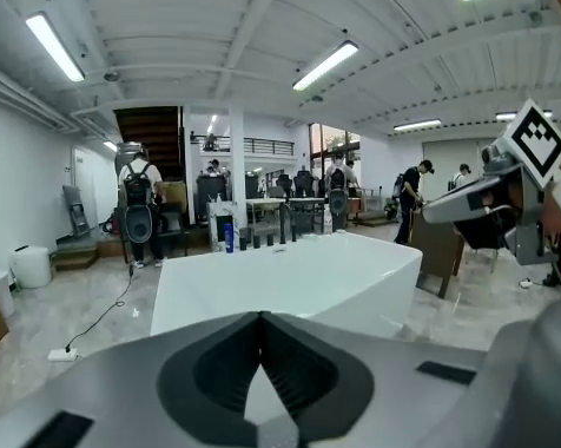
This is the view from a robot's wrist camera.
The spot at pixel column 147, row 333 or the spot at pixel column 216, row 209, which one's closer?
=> the spot at pixel column 147, row 333
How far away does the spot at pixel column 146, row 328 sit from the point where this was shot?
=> 0.97 meters
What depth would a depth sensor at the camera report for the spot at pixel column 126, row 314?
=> 1.06 meters
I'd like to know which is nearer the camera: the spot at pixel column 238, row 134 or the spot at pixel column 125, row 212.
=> the spot at pixel column 125, row 212
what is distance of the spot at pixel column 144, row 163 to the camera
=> 1.79 meters
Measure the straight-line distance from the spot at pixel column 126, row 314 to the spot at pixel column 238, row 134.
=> 3.17 meters
